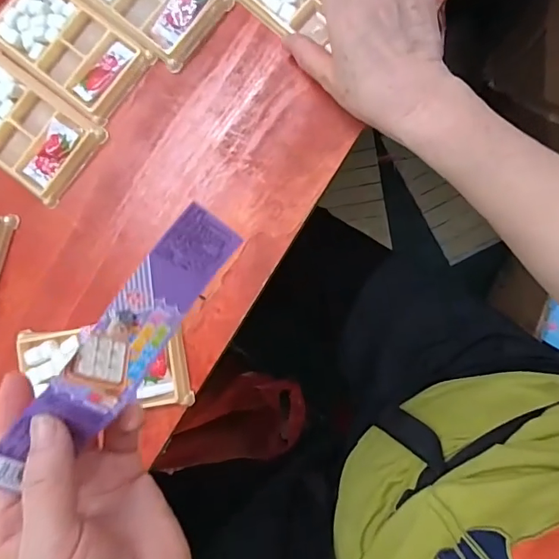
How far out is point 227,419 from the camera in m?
0.609

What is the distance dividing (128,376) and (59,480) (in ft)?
0.171

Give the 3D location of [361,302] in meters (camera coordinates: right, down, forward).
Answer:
(0.096, 0.023, 0.517)

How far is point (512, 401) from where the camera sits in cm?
37.8

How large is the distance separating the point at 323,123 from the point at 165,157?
0.450 feet

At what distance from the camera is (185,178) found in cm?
37.8

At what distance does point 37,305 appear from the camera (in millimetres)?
403

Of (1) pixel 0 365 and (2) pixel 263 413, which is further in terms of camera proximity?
(2) pixel 263 413

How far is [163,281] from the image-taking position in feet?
0.811

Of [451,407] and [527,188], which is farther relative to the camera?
[451,407]

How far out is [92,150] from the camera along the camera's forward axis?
38.8cm

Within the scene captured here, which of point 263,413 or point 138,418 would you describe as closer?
point 138,418

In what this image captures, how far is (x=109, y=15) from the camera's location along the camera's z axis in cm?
37.7

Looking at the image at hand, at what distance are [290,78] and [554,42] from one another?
15.53 inches

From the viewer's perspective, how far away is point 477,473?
31.6 centimetres

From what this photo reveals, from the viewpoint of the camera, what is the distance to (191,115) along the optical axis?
0.381 m

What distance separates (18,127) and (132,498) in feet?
1.034

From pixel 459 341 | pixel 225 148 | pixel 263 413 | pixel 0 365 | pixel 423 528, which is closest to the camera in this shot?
pixel 423 528

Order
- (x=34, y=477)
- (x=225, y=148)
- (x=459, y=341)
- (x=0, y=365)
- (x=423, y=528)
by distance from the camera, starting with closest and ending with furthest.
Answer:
(x=34, y=477)
(x=423, y=528)
(x=225, y=148)
(x=0, y=365)
(x=459, y=341)

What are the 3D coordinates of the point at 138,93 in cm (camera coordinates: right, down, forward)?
(-11.9, -16.1, 38.3)

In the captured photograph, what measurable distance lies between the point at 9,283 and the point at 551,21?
0.646 meters

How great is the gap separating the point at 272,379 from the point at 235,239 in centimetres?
43.8

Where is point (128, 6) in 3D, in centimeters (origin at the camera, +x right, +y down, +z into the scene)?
(-12.8, -23.6, 37.7)
